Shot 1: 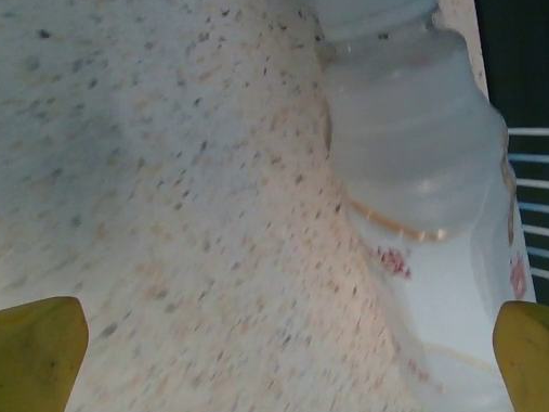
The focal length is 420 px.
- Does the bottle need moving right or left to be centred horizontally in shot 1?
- left
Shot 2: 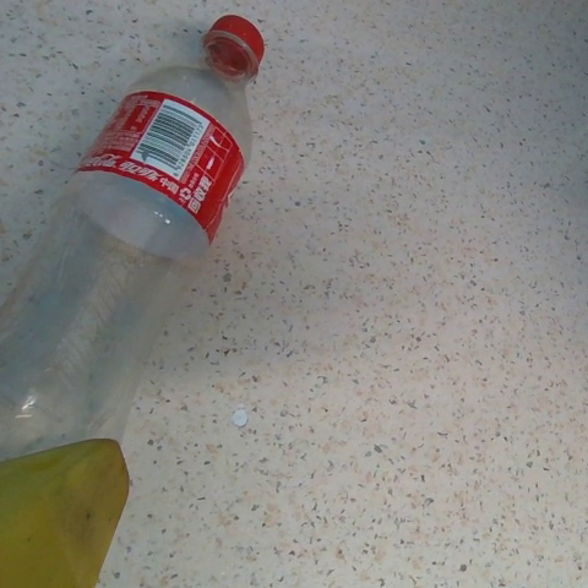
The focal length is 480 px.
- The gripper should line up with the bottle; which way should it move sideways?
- left
